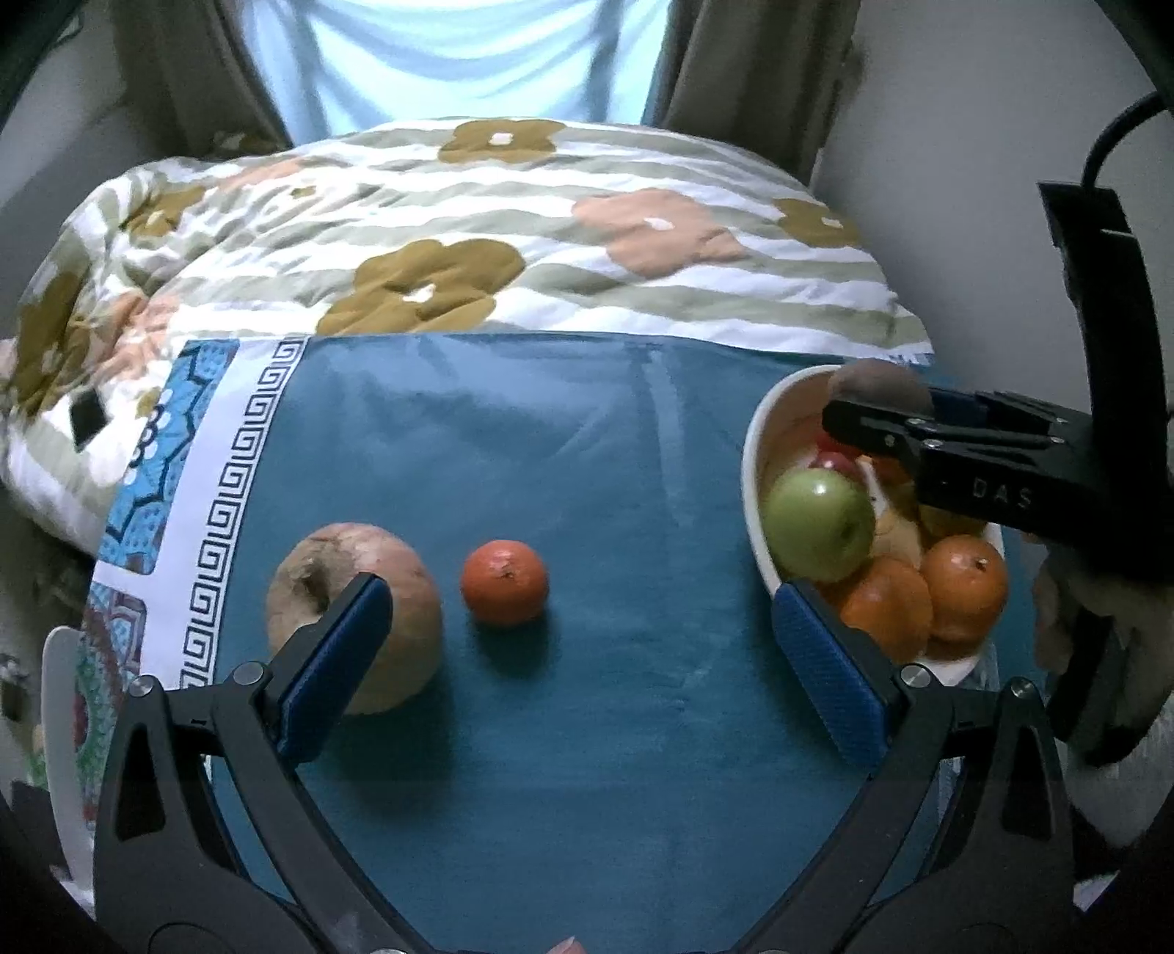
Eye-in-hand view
Q: To get the big green apple to the teal cloth at (625, 773), which way does it have to go in the frame: down or up?
A: down
B: up
A: A
Q: How should the bowl at (784, 425) be displaced, using the camera's left/right, up/down and forward/back directions, so that it sits where the orange at (503, 577) is?
A: right: 6 inches; up: 3 inches; back: 3 inches
B: left: 6 inches; down: 3 inches; back: 3 inches
C: right: 6 inches; down: 3 inches; back: 3 inches
D: left: 6 inches; up: 3 inches; back: 3 inches
A: B
Q: Which direction, right or left, gets the big green apple over to the orange at (503, 577)?
A: right
B: left
A: B
Q: in this photo, which way does the teal cloth at (625, 773) have to slide to end up at the big green apple: right or left?
A: left
B: right
A: B
Q: Seen from the camera, does the bowl at (784, 425) have to move closer or farther to get over to the teal cloth at (625, 773)?
A: farther
B: closer
A: B
Q: Estimate the width of the orange at (503, 577): is it below 0.7 inches?
A: No
B: Yes
A: A
